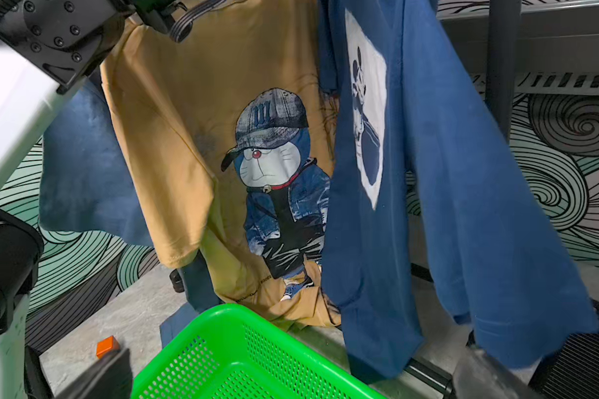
the mustard t-shirt at <188, 89> or the blue cartoon cat at <266, 161> nearest fingertips	the mustard t-shirt
